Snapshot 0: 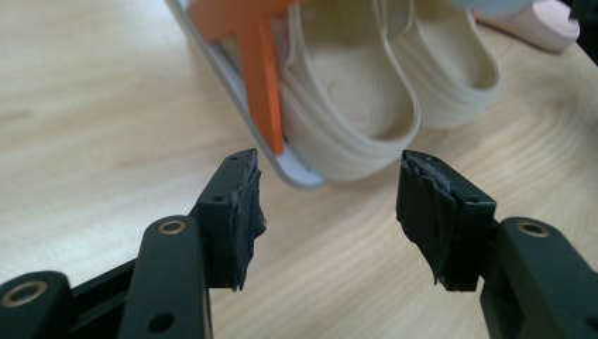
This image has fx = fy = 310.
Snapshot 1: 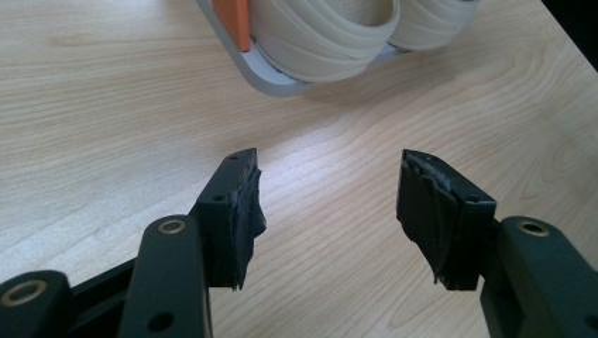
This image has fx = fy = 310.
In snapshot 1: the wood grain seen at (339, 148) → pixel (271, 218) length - 7.2 cm
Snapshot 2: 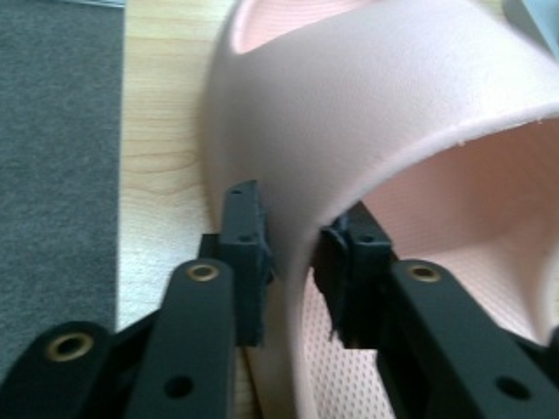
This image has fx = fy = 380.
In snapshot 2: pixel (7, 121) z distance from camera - 84.9 cm
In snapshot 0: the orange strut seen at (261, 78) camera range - 18.9 cm
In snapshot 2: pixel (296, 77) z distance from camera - 10.7 cm
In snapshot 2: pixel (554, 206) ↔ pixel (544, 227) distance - 1.1 cm
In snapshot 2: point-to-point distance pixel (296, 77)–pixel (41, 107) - 99.9 cm
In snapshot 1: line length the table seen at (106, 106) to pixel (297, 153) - 10.9 cm
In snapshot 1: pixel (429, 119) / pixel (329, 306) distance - 17.9 cm
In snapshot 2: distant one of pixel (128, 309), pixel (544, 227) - Pixel (544, 227)
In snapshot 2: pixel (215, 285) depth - 6.8 cm
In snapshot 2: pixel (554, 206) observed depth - 14.6 cm
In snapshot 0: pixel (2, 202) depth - 16.8 cm
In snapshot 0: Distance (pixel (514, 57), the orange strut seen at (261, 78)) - 38.4 cm
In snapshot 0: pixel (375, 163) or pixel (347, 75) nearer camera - Pixel (375, 163)
